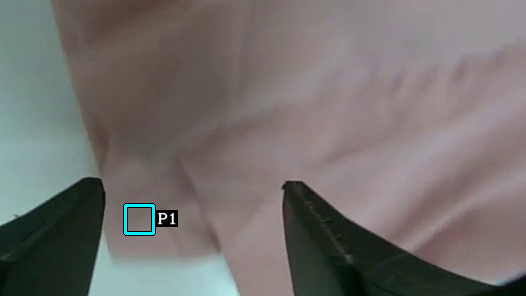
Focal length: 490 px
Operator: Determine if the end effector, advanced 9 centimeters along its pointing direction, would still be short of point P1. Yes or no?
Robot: no
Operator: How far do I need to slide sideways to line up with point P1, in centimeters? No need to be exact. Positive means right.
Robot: -3
